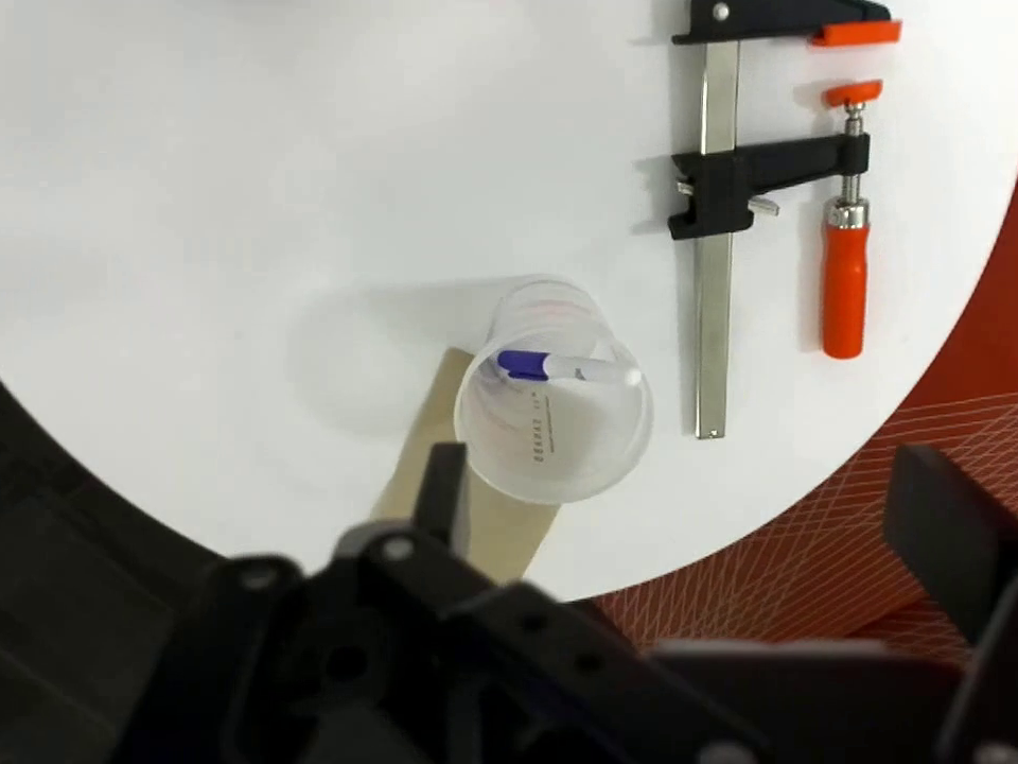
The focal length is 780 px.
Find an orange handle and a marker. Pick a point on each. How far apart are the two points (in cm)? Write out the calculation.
Orange handle: pixel (845, 240), depth ≈ 43.3 cm
Marker: pixel (539, 367), depth ≈ 41.1 cm
Gap in the image plane ≈ 18.5 cm
Depth gap = 43.3 - 41.1 = 2.2 cm
Total distance = sqrt(gap in the image plane^2 + depth gap^2) = sqrt(18.5^2 + 2.2^2) = 18.6 cm
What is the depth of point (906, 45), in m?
0.40
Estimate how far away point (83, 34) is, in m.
0.38
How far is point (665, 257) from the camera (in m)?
0.45
